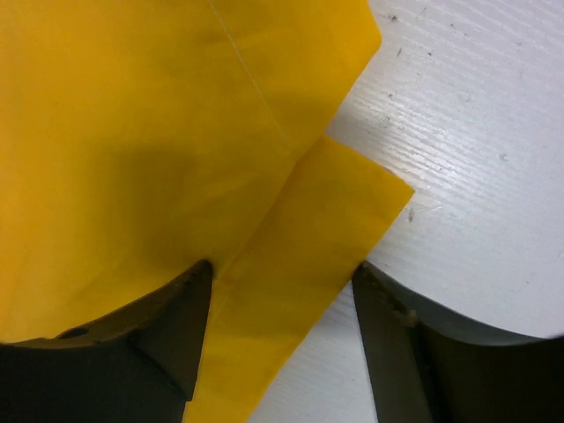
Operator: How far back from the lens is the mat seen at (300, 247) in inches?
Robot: Estimated at 5.5 in.
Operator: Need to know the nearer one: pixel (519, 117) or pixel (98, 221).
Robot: Pixel (519, 117), it seems.
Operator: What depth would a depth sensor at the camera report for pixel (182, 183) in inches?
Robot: Looks like 5.4 in.
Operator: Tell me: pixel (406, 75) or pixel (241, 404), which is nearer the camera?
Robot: Pixel (406, 75), by the look of it.
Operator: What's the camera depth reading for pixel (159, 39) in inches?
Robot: 4.6 in, roughly.
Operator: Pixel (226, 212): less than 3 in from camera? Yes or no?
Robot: no
